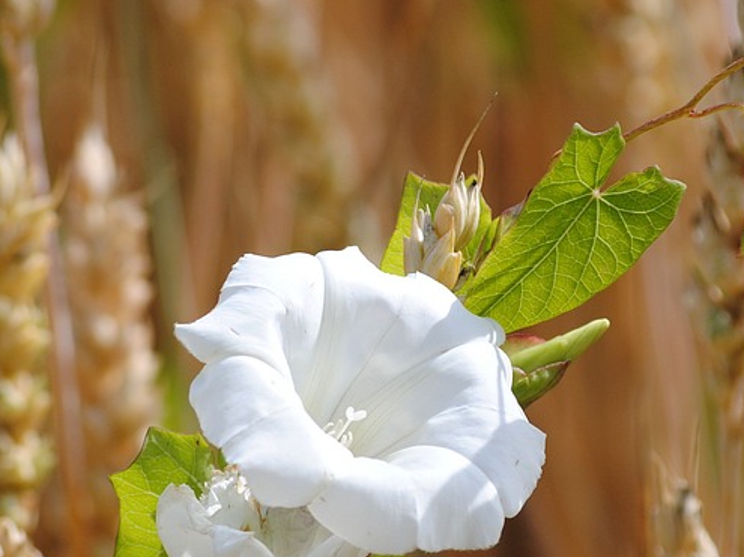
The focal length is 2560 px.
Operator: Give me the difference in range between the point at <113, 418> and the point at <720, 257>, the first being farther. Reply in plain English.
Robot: How much farther the point at <113, 418> is than the point at <720, 257> from the camera: 7 cm.
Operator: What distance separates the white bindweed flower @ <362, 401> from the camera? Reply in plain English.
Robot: From the viewpoint of this photo, the white bindweed flower @ <362, 401> is 32 cm away.
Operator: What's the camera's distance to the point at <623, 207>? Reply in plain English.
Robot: The point at <623, 207> has a depth from the camera of 32 cm.
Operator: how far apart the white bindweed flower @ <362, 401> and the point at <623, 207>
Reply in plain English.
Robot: The real-world distance between the white bindweed flower @ <362, 401> and the point at <623, 207> is approximately 4 cm.
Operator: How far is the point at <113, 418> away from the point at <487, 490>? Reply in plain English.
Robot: A straight line from the point at <113, 418> to the point at <487, 490> would be 18 cm long.
